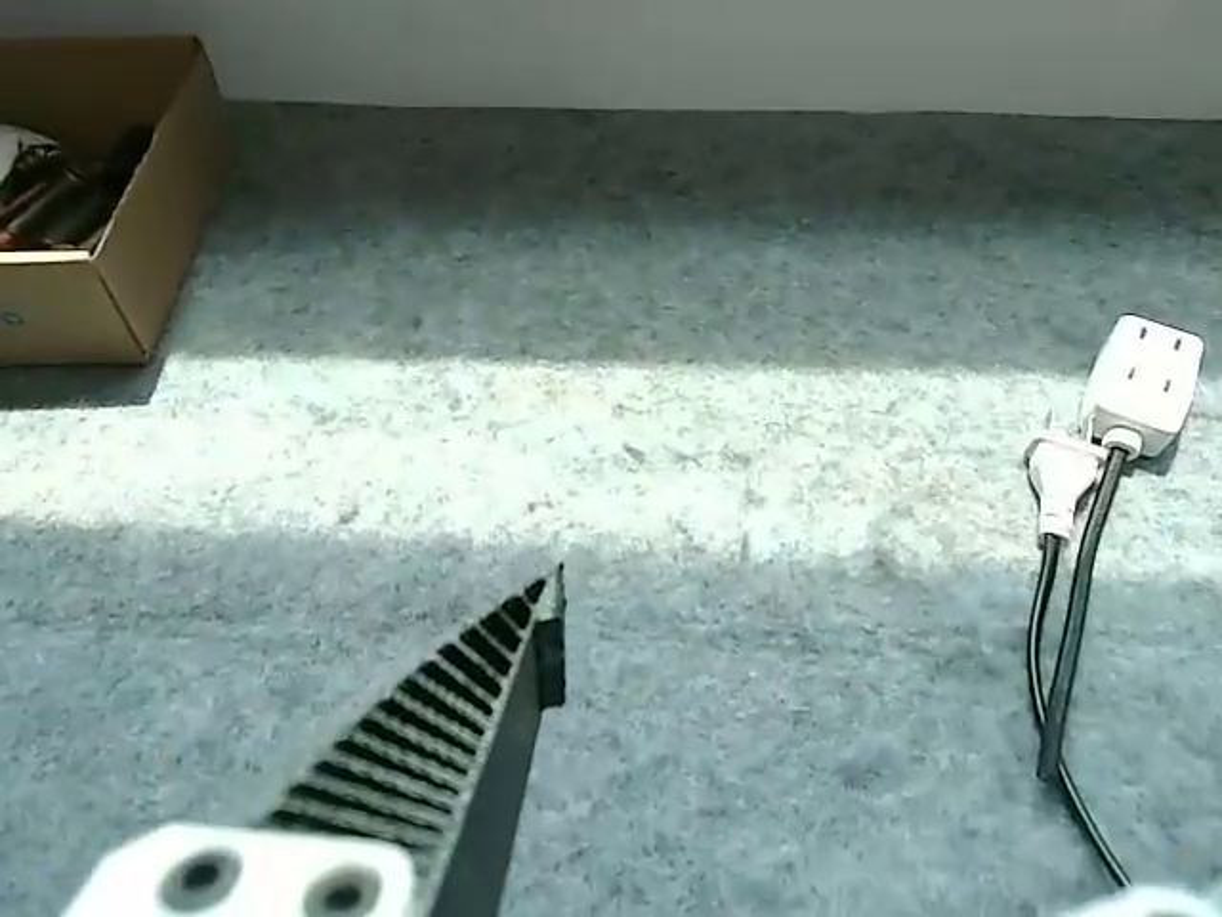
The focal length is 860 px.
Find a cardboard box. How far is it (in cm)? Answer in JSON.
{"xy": [73, 306], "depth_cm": 29.8}
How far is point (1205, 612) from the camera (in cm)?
26.5
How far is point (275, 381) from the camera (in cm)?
31.8
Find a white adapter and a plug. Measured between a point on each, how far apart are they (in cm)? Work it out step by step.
White adapter: pixel (1138, 396), depth ≈ 29.6 cm
Plug: pixel (1062, 463), depth ≈ 28.8 cm
Offset across the image ≈ 3.8 cm
Depth offset = 29.6 - 28.8 = 0.8 cm
Distance = √(offset across the image² + depth offset²) = √(3.8² + 0.8²) = 3.9 cm
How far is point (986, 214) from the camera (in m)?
0.38
